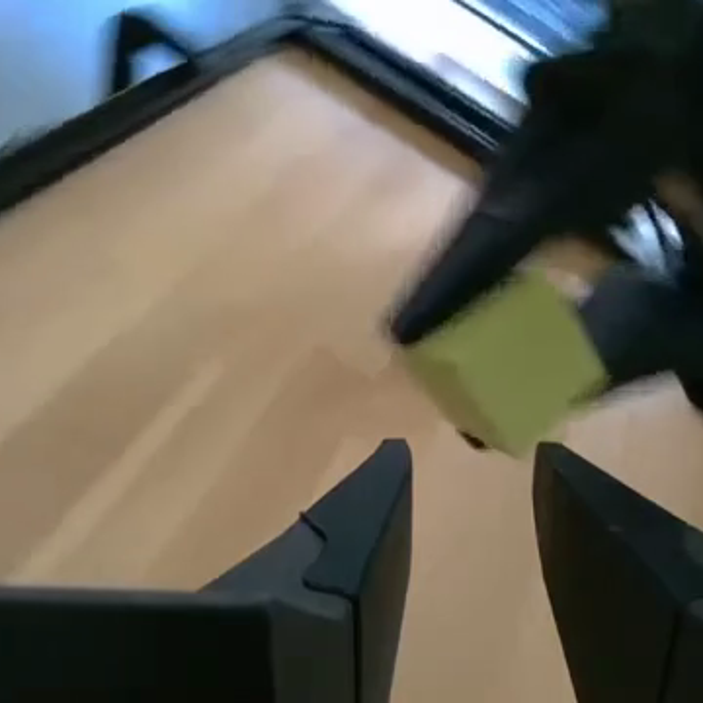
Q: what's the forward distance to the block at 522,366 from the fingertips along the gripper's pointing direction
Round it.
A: 0.04m.
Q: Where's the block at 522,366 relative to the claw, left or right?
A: Right.
